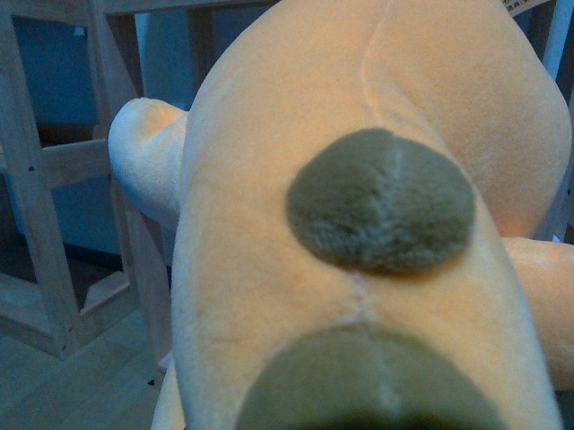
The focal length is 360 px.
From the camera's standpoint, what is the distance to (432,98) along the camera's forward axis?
0.083 meters

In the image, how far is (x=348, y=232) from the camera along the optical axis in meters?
0.065

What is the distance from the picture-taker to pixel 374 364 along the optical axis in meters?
0.059

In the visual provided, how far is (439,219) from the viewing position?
65mm

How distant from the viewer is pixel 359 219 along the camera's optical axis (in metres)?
0.064

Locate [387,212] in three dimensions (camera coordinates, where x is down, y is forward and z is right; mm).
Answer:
(-1, 62, 18)

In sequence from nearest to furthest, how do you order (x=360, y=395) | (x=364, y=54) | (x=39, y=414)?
(x=360, y=395) → (x=364, y=54) → (x=39, y=414)

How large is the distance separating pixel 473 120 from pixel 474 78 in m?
0.010

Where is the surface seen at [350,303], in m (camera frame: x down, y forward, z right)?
(0.015, 0.063, 0.011)

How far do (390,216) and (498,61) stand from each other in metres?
0.056

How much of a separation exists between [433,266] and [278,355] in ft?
0.107

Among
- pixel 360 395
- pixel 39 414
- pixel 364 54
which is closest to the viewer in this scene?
pixel 360 395

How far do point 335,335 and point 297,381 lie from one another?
10 mm

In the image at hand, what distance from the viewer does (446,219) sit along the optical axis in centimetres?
6.6

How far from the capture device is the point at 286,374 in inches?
2.41

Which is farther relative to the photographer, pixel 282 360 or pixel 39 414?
pixel 39 414

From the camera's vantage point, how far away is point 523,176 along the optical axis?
0.092 metres

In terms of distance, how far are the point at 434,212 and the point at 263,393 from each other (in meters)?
0.044

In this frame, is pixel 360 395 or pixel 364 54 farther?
pixel 364 54

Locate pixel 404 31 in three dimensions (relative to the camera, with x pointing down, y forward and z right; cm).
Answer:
(-4.4, 8.3, 2.7)

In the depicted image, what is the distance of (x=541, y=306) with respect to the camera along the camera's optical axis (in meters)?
0.081

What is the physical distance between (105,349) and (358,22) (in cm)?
94.9
